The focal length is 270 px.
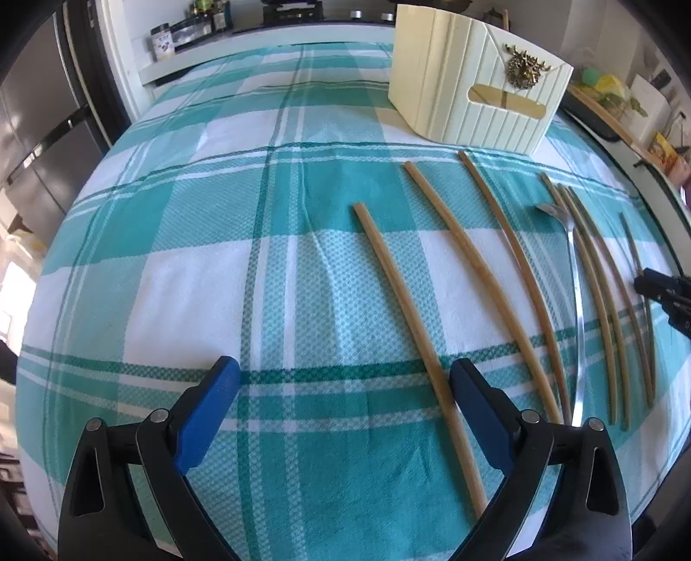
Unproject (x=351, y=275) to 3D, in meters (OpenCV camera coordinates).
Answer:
(0.004, -0.005, 0.137)

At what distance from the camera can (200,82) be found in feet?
1.07

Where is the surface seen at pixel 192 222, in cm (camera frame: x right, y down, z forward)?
(-10.1, -4.2, 15.5)

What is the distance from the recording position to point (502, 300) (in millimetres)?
128

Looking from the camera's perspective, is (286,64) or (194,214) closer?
(194,214)

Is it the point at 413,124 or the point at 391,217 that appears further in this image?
the point at 413,124

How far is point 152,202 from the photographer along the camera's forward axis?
0.17m

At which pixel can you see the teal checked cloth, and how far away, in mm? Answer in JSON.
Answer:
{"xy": [216, 281], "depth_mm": 134}

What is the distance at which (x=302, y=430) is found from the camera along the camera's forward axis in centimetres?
10.0

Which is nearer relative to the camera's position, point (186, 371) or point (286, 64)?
point (186, 371)

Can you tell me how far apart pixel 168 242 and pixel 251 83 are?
0.30 meters

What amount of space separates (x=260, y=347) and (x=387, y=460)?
2.99 inches

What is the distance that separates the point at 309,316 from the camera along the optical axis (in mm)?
125

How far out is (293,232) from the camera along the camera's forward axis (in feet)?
0.49

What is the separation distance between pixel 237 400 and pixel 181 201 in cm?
14.8

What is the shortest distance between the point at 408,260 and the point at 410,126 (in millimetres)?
157

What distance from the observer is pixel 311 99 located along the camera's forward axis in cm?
24.3

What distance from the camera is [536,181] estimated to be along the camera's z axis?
0.627ft
